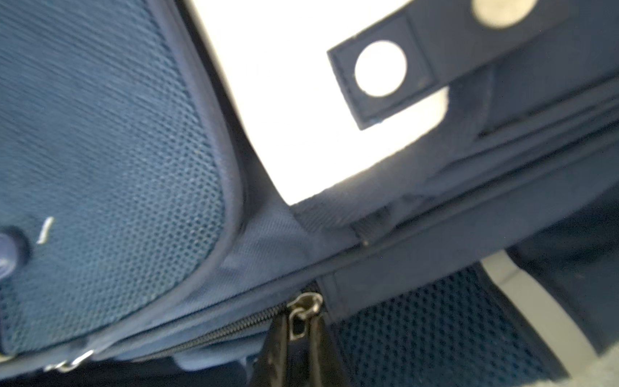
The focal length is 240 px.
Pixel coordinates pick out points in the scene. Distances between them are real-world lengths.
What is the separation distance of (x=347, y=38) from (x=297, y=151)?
3.0 centimetres

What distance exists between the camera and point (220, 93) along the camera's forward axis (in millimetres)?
66

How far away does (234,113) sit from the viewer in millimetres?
68

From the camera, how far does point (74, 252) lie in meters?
0.071

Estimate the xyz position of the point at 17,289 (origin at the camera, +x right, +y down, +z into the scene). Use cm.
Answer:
(-9.3, 2.9, 7.4)

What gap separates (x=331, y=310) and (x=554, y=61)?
0.099 m

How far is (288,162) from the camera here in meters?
0.071

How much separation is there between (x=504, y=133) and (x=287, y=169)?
6.3cm

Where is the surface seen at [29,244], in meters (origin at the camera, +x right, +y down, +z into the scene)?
(-0.087, 0.015, 0.072)

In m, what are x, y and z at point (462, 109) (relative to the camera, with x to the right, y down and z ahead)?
(0.041, -0.021, 0.066)

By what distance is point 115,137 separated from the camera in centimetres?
6.3

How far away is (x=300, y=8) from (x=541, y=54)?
6.4 centimetres

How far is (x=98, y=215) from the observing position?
0.069 metres

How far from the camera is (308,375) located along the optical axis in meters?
0.074

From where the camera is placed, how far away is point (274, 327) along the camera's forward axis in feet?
0.266

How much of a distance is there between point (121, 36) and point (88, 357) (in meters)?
0.097

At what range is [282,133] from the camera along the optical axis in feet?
0.223
